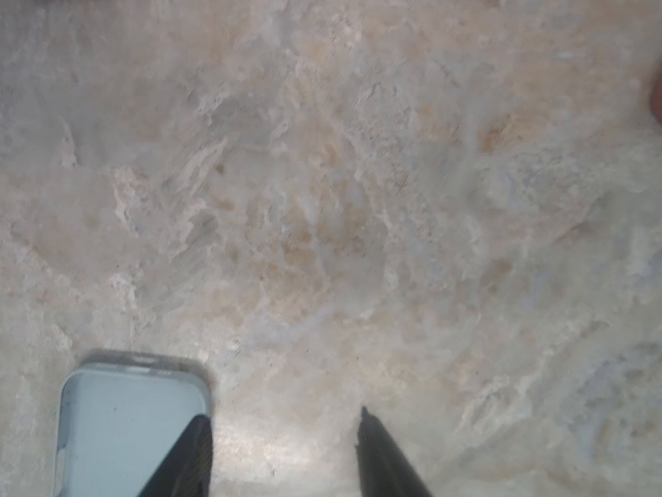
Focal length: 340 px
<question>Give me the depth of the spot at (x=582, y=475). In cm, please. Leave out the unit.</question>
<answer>18.9</answer>
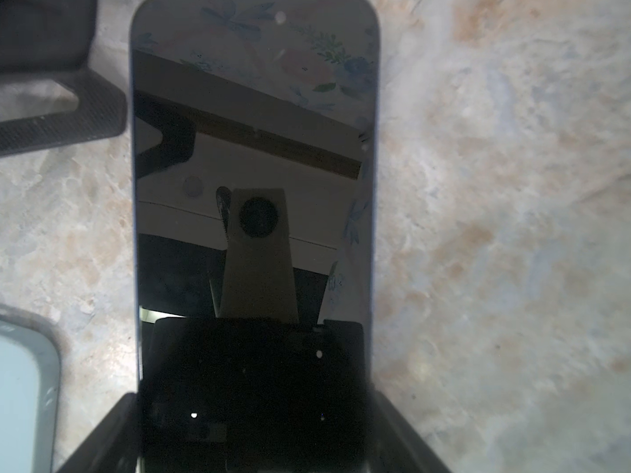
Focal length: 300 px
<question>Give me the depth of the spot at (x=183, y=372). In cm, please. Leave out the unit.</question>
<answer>8.1</answer>
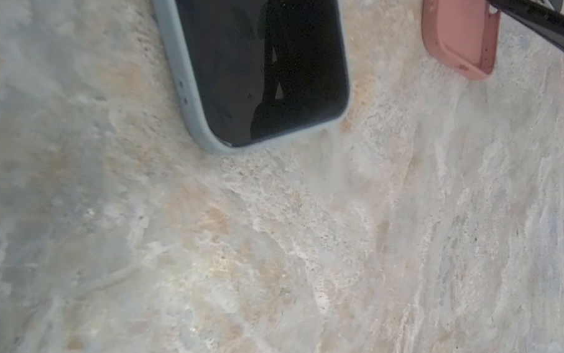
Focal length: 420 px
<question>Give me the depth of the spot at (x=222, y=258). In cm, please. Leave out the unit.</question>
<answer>15.2</answer>
